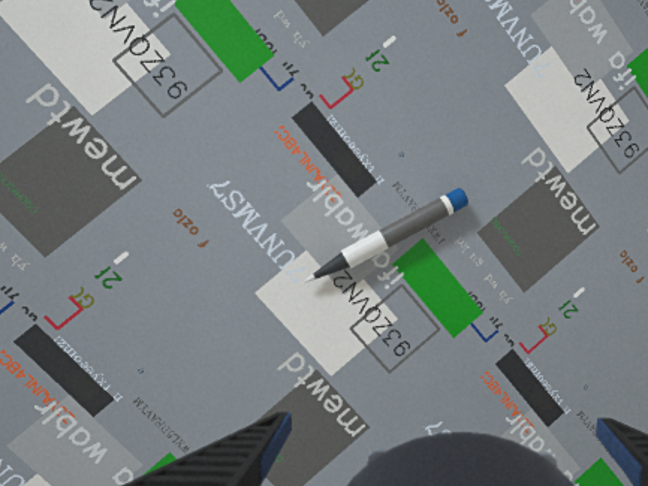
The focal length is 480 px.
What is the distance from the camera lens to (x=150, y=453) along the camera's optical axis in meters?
0.247

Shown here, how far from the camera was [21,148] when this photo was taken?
24.3 centimetres

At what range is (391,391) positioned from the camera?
0.244 meters

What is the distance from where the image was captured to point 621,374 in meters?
0.242

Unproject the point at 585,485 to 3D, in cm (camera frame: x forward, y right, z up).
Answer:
(24.5, 15.0, -14.0)

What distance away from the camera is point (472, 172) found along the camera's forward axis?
9.41 inches

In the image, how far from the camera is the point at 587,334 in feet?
0.791

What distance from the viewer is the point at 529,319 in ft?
0.792

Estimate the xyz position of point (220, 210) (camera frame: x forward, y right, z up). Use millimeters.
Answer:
(242, -47, 15)

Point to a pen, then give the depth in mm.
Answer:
[394,234], 231 mm

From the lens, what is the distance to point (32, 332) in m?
0.246
